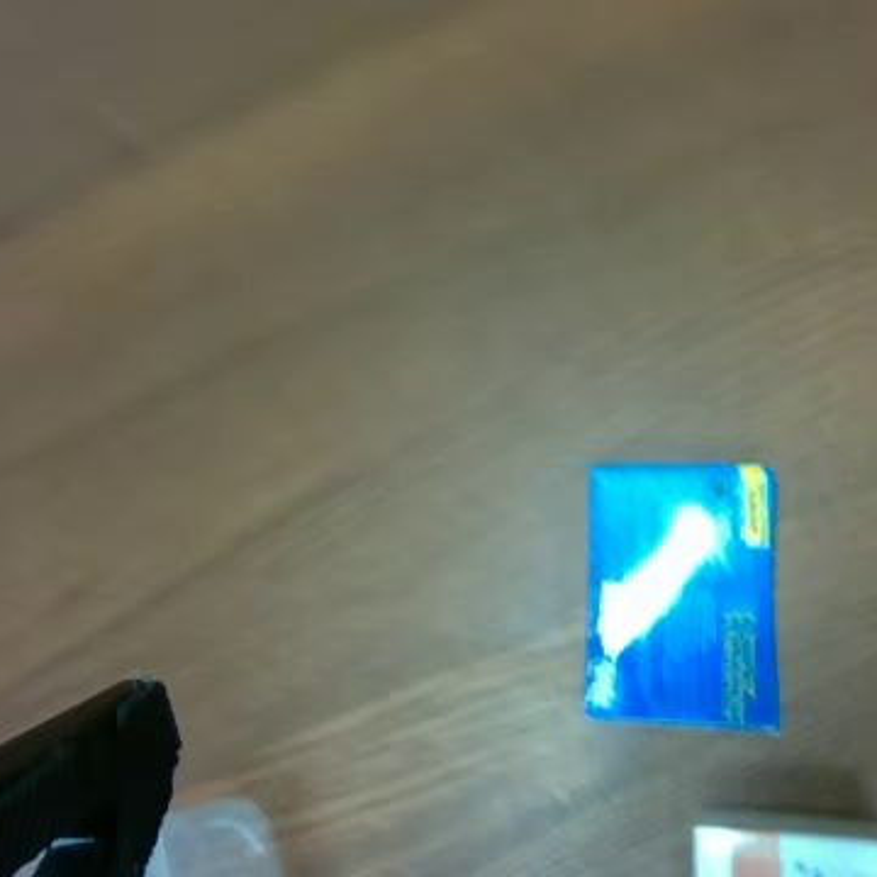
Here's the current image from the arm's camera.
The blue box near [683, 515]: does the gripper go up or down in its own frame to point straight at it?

Down

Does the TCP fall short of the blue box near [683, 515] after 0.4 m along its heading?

No

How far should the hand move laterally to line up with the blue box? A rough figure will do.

Right: 0.06 m

